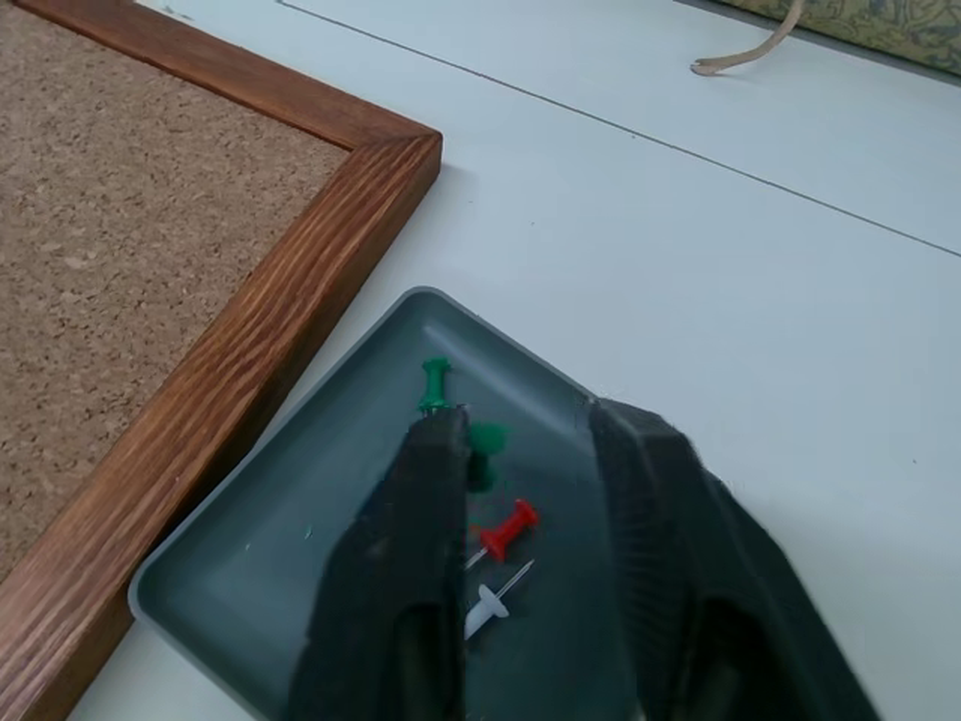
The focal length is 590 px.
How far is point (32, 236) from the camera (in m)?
0.137
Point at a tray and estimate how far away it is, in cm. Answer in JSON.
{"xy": [225, 589], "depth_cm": 11.5}
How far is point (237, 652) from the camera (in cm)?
11.1
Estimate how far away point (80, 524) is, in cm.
10.8
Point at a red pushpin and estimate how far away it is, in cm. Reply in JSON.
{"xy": [496, 539], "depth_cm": 12.4}
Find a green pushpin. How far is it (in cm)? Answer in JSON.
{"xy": [436, 368], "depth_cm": 14.1}
